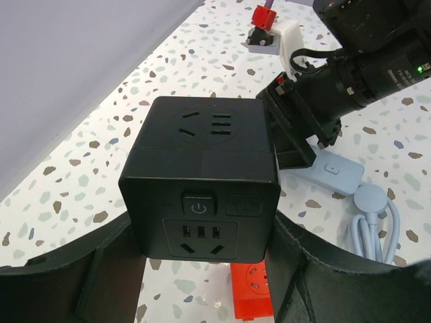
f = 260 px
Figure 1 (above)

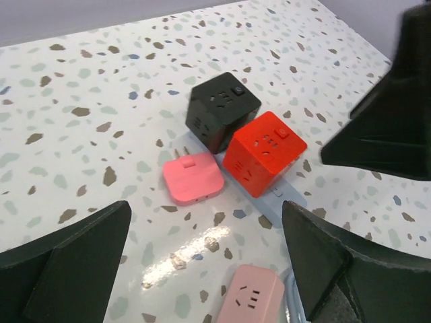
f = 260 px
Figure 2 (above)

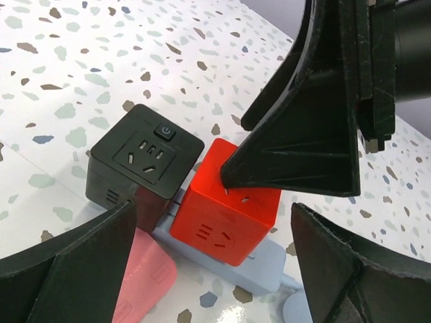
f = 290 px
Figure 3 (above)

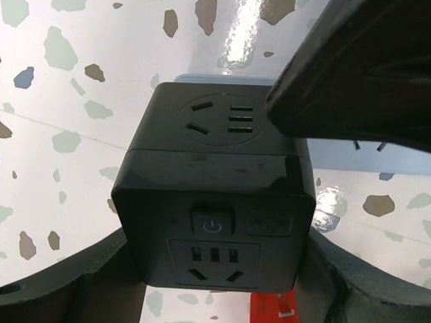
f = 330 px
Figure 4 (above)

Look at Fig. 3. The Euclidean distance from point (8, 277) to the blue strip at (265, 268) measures 21.0 cm.
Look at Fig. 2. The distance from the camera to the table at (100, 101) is 34.9 cm.
